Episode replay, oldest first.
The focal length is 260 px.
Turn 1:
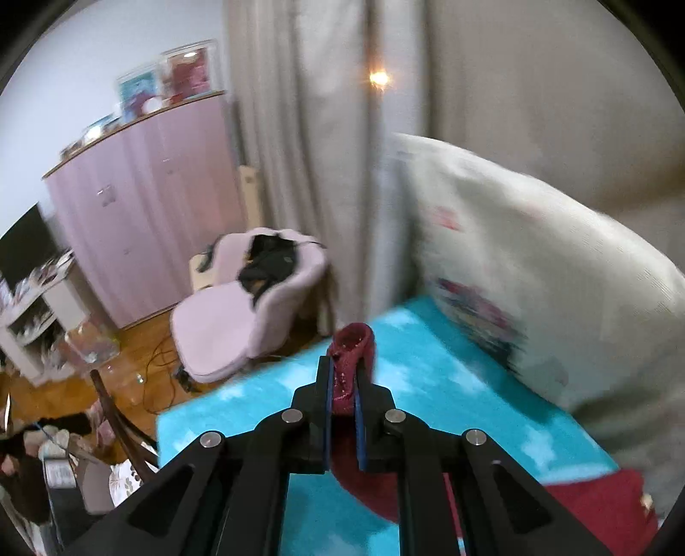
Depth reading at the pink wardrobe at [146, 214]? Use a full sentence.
From the lens, the pink wardrobe at [146, 214] is about 1.173 m away.
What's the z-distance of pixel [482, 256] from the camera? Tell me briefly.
In camera coordinates, pixel [482, 256] has a depth of 0.243 m.
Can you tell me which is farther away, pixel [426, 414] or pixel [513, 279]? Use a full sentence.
Of pixel [426, 414] and pixel [513, 279], the one with the larger depth is pixel [426, 414].
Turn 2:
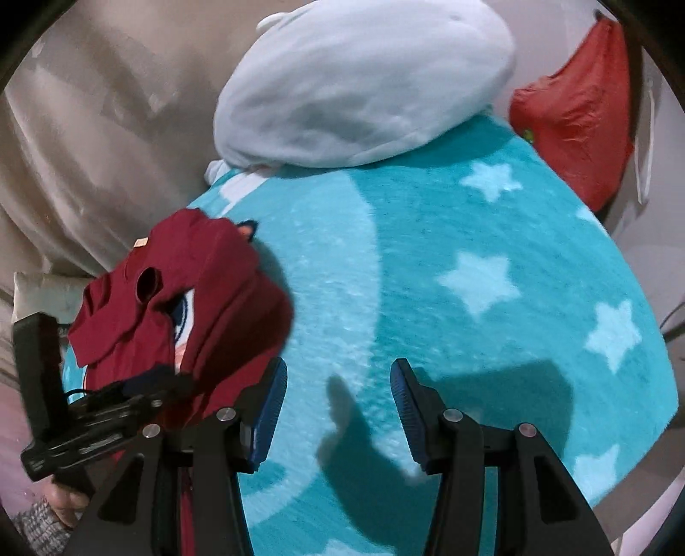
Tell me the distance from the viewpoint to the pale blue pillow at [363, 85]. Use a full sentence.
The photo places the pale blue pillow at [363, 85] at a depth of 0.164 m.
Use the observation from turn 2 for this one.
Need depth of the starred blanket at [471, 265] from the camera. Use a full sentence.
The range from the camera to the starred blanket at [471, 265] is 0.169 m.
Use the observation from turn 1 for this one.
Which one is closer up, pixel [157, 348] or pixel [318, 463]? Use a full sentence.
Out of pixel [157, 348] and pixel [318, 463], closest to the camera is pixel [318, 463].
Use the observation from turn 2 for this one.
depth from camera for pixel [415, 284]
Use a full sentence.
The distance from the camera to pixel [415, 284] comes out to 0.178 m.
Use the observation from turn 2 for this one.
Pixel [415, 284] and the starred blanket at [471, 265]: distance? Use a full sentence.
The actual distance between pixel [415, 284] and the starred blanket at [471, 265] is close to 0.043 m.
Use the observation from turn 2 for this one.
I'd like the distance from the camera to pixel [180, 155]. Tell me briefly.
Measured from the camera, pixel [180, 155] is 0.361 m away.
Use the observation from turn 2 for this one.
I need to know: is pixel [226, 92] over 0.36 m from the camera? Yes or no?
No.
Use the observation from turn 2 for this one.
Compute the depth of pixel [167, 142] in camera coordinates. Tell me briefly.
In camera coordinates, pixel [167, 142] has a depth of 0.327 m.
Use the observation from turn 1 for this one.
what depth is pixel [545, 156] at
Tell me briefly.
The photo places pixel [545, 156] at a depth of 0.203 m.
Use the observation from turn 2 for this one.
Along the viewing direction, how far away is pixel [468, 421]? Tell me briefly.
Measured from the camera, pixel [468, 421] is 0.067 m away.
